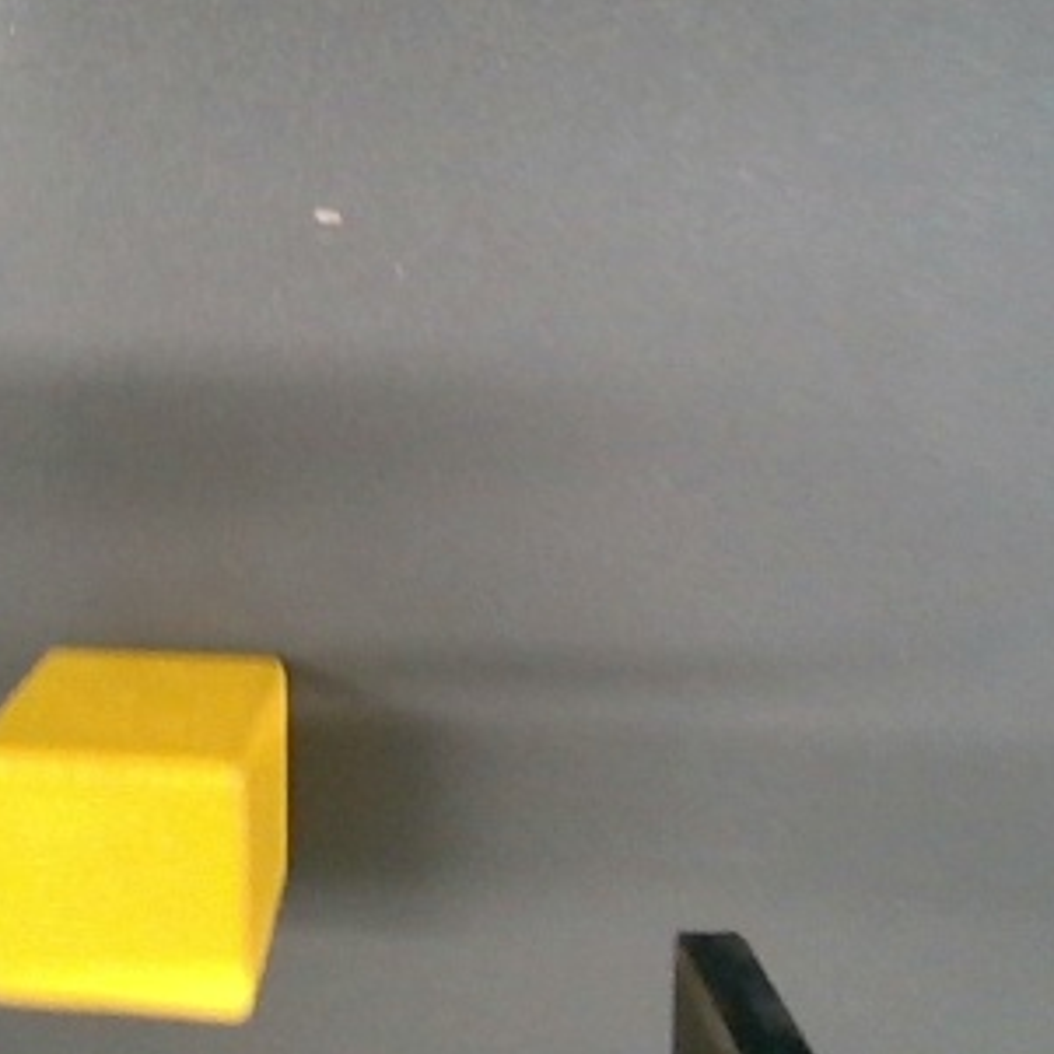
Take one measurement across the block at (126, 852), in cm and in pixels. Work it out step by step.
True size ≈ 6.9 cm
Endpoints: (126, 649), (126, 1013)
Size in pixels = 1013 - 649 = 364 px
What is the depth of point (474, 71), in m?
0.241
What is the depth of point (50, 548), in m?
0.271
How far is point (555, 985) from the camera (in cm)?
28.4
